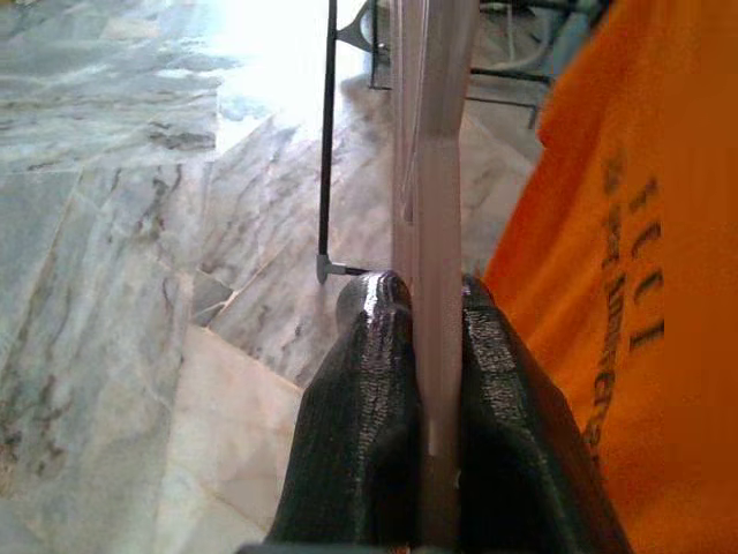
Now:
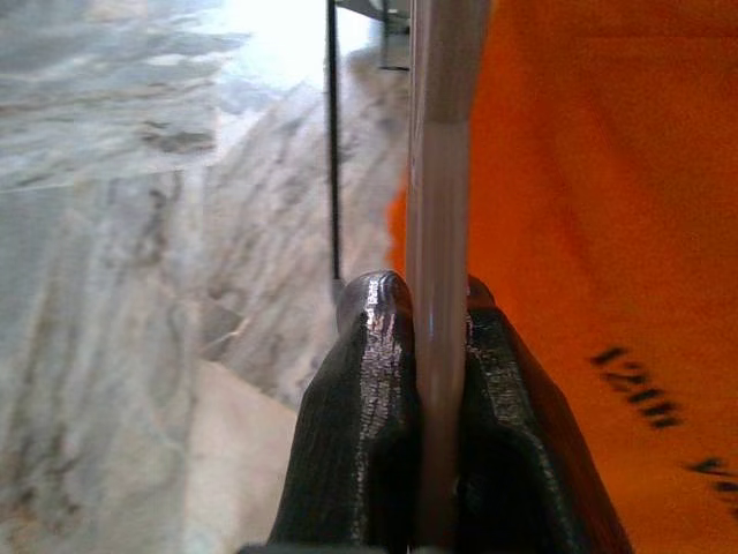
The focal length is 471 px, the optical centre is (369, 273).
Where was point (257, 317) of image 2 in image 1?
[247, 290]
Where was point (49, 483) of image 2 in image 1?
[34, 429]
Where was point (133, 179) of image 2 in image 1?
[137, 169]
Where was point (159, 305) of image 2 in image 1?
[154, 276]
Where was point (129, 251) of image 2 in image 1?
[129, 229]
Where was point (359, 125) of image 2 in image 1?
[348, 135]
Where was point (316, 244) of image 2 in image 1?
[305, 230]
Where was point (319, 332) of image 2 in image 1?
[306, 305]
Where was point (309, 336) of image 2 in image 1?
[296, 308]
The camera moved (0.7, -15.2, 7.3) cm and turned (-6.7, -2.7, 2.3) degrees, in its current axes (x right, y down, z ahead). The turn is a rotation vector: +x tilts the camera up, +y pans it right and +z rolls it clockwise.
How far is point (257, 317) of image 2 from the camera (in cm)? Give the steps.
Same point in image 1: (247, 290)
Lens distortion: small
With the camera's turn undone = (247, 290) rotated by (6.7, 2.7, -2.3) degrees = (270, 239)
Parallax in y = 239 − 317 = -78 px
Pixels from centre = 239 − 273 = -34 px
Depth = (focal length × move down − pixels from centre × move ahead) / parallax = (471 × (-15.2) − (-34) × 7.3) / (-78) = (-7159.2 − (-248.2)) / (-78) = -6911 / (-78) = 88.6 cm
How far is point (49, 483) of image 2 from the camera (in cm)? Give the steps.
Same point in image 1: (34, 429)
Lens distortion: small
With the camera's turn undone = (34, 429) rotated by (6.7, 2.7, -2.3) degrees = (81, 378)
Parallax in y = 378 − 483 = -105 px
Pixels from centre = 378 − 273 = 105 px
Depth = (focal length × move down − pixels from centre × move ahead) / parallax = (471 × (-15.2) − 105 × 7.3) / (-105) = (-7159.2 − 766.5) / (-105) = -7925.7 / (-105) = 75.5 cm
